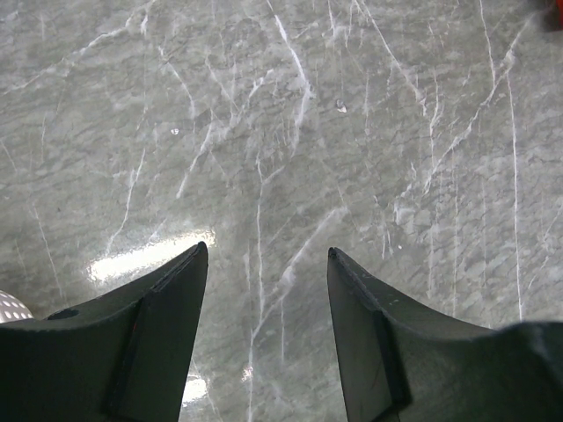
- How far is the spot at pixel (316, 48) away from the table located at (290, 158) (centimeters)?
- 13.1 centimeters
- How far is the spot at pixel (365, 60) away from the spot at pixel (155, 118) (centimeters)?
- 23.8 centimeters
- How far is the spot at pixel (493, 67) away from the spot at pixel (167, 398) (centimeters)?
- 48.5 centimeters
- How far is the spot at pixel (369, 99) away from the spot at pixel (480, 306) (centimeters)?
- 25.1 centimeters
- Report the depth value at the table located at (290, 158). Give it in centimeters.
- 35.3 centimeters
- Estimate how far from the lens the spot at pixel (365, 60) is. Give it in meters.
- 0.385 meters
